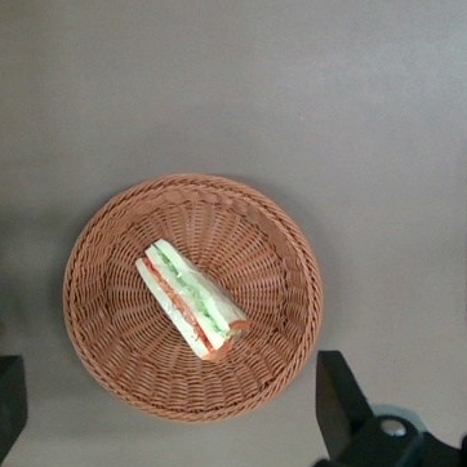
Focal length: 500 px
Is a small cleared corner of the counter enough for the triangular wedge sandwich if it's enough for the round reddish-brown wicker basket at pixel (111, 263)? -> yes
Which of the triangular wedge sandwich or the round reddish-brown wicker basket at pixel (111, 263) would throw a shadow covering less area if both stood equally far from a single light? -> the triangular wedge sandwich
